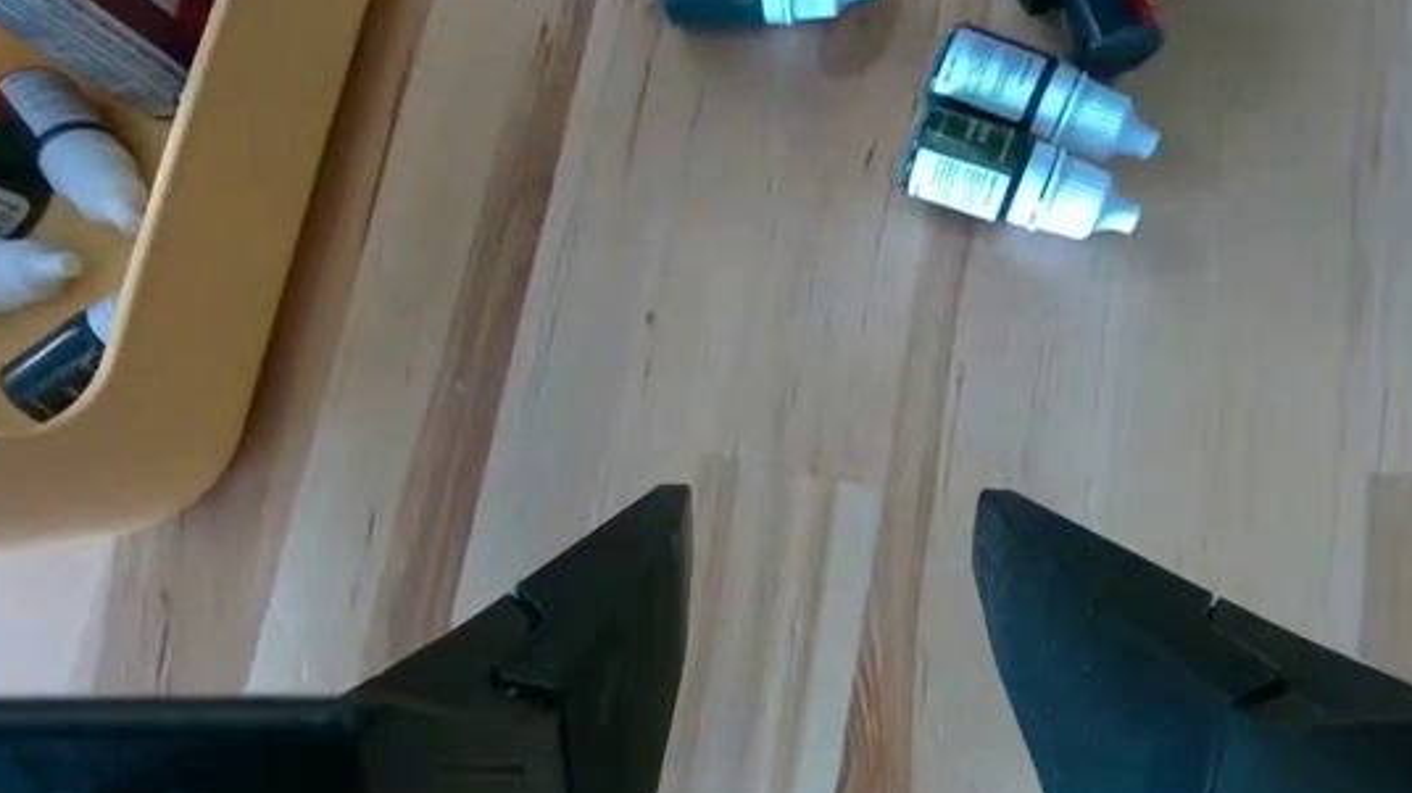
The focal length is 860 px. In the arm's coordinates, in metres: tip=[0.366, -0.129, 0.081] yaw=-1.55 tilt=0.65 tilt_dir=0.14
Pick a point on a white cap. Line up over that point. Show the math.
White cap: at (1, 275)
Where the gripper would land: (849, 574)
Gap right in the image ≈ -0.196 m
Gap up in the image ≈ 0.068 m
Image right, in the arm's axes = (cos(yaw), sin(yaw)) = (cos(-1.55), sin(-1.55)) = (0.021, -1.000)
Image up, in the arm's axes = (-sin(yaw), cos(yaw)) = (1.000, 0.021)
Move = gap right × image right + gap up × image up = -0.196 × (0.021, -1.000) + 0.068 × (1.000, 0.021) = (0.064, 0.197) m
New position = tip + move = (0.366, -0.129) + (0.064, 0.197) = (0.430, 0.068) m
Length of the move = √(0.064² + 0.197²) = 0.207 m
Lined up already (within 0.02 m)? 0.207 ≥ 0.02, so no
